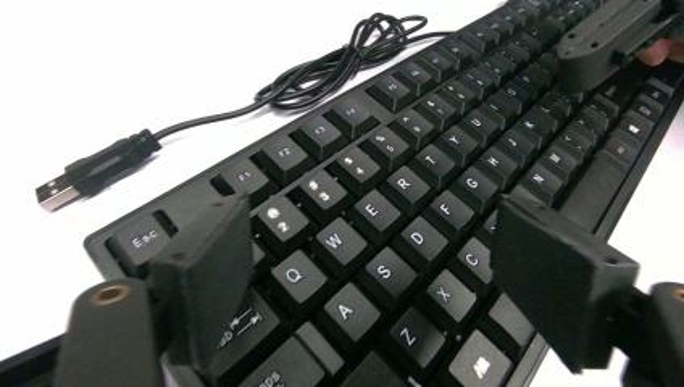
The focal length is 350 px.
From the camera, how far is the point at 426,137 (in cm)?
15.7

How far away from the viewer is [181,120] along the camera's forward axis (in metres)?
0.167

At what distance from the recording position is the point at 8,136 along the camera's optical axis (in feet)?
0.484

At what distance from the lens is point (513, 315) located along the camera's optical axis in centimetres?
11.7

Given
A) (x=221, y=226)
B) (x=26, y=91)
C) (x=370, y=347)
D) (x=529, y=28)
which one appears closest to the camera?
(x=221, y=226)

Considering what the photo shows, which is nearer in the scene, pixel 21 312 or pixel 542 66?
pixel 21 312

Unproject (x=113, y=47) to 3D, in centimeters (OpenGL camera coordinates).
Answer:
(-12.4, 7.9, -18.8)

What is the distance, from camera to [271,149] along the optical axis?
0.137 metres

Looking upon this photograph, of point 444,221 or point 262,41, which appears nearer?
point 444,221

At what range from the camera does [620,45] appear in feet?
0.482

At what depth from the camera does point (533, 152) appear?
165 millimetres

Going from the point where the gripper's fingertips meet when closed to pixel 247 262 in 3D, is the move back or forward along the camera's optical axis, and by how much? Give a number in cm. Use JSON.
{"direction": "back", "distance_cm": 1.8}

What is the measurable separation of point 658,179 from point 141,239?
252mm

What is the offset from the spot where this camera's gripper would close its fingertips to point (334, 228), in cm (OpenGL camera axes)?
(-1.2, -0.5, -0.9)

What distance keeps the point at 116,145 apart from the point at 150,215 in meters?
0.047

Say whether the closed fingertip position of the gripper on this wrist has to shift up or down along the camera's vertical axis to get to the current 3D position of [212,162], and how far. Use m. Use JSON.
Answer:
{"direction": "up", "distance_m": 0.021}

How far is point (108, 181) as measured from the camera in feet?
0.467

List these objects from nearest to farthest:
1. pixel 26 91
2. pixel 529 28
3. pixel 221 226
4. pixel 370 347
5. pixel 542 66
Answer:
1. pixel 221 226
2. pixel 370 347
3. pixel 26 91
4. pixel 542 66
5. pixel 529 28

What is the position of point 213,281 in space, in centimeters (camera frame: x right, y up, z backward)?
(-2.6, -1.8, -7.2)

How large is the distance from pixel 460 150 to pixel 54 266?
6.39 inches

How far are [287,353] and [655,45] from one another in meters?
0.221

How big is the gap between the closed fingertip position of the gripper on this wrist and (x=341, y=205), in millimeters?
20

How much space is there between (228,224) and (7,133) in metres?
0.140

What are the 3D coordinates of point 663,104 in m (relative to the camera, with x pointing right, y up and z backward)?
(0.193, 0.054, -0.208)

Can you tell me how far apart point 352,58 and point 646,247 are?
0.173 m

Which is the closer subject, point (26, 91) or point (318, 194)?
point (318, 194)

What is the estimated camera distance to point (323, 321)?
0.107 metres
